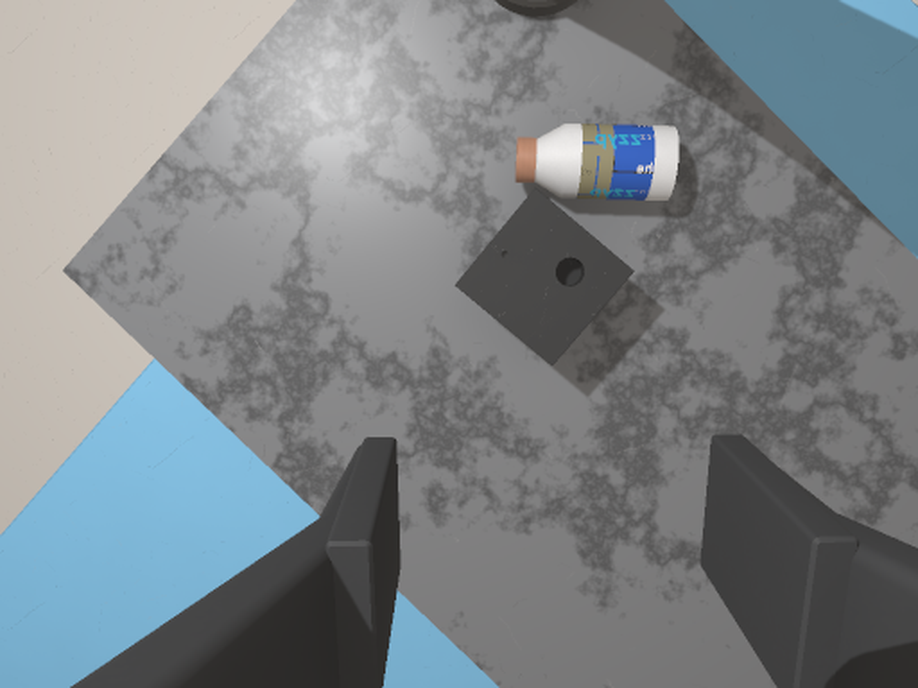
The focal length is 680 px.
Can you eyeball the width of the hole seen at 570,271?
0.018 m
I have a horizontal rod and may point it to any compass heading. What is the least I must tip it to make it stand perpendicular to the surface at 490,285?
90 degrees
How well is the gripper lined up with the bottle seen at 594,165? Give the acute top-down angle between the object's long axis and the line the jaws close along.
2 degrees
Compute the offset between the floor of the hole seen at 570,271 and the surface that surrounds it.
0.018 m
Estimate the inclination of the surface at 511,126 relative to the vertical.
90 degrees
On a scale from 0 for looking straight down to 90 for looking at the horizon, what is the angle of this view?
8 degrees
